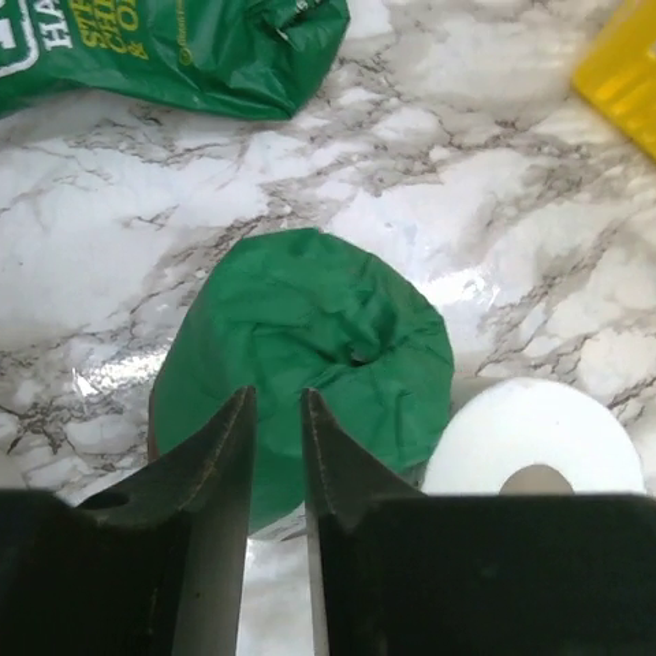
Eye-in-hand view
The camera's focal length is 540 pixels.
is the white roll close enough for the fingertips if they can only reach 7cm? No.
Quick check: is the end effector to the left of the flat green snack bag at <133, 55>? No.
If the gripper were moved 10cm forward, would its fingertips stop short of the flat green snack bag at <133, 55>? Yes.
